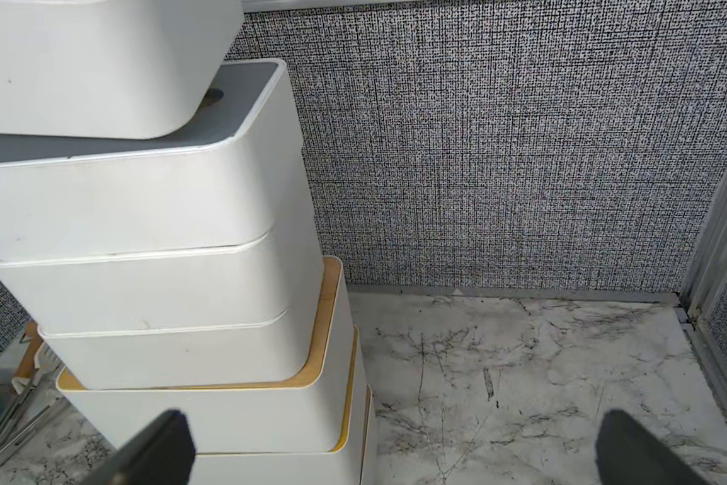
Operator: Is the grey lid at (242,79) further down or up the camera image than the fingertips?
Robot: up
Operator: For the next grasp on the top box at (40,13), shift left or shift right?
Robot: left
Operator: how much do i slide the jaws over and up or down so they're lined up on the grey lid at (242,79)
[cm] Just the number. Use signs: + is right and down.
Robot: -10.3, -3.0
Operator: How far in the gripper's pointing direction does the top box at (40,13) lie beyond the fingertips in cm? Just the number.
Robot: 12.2
